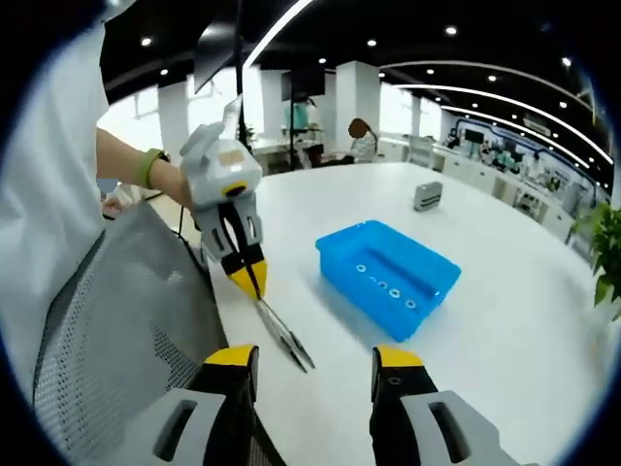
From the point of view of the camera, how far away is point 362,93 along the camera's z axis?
2.960 meters

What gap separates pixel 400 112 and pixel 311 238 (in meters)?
5.715

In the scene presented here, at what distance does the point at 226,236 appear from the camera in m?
0.222

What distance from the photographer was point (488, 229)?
41.4 cm

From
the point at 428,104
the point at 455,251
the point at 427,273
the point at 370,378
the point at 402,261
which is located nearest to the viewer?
the point at 370,378

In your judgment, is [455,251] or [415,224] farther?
[415,224]

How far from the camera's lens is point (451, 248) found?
0.346 metres

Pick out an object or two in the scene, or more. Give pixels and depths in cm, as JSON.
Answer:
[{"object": "tweezers", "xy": [282, 338], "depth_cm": 20.6}, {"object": "blue container", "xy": [349, 291], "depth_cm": 24.6}]

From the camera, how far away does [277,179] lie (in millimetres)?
727

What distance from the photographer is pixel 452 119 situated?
4.604 m

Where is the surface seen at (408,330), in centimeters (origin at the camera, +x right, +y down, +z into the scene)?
(9.5, 8.2, 17.5)

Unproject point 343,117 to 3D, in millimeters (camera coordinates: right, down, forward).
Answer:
(595, -2604, 3498)

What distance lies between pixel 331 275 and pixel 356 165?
0.815 meters

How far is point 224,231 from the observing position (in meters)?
0.220

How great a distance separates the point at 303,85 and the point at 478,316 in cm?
202.3

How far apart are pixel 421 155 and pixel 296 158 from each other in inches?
69.42

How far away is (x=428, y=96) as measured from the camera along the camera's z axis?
13.553 feet

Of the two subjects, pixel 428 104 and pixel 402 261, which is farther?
pixel 428 104
